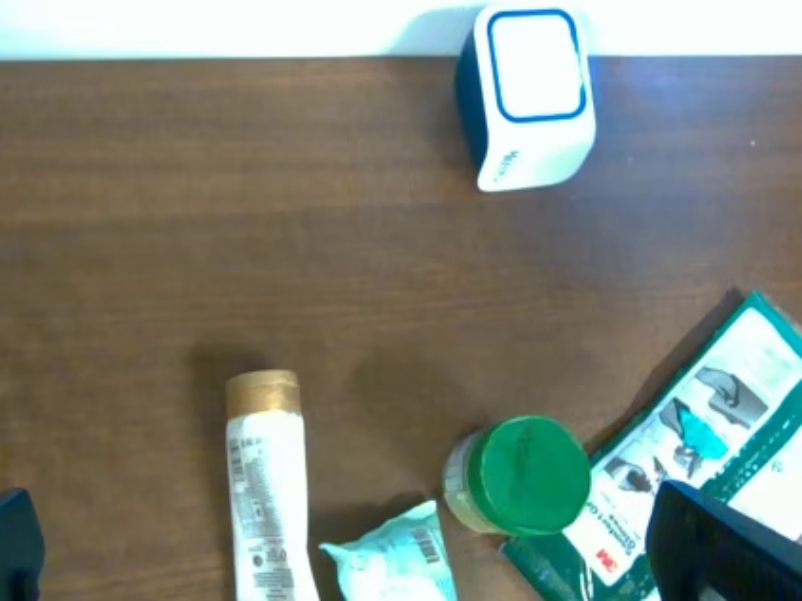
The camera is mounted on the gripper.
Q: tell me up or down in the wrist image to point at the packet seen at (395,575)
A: down
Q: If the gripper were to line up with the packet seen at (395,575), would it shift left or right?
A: right
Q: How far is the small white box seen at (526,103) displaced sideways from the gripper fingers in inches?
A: right by 5.2
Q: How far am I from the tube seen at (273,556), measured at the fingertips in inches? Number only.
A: 11.3
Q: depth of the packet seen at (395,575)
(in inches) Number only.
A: 14.4
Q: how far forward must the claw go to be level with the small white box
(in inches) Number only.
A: 16.1
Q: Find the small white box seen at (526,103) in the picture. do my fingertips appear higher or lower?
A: lower
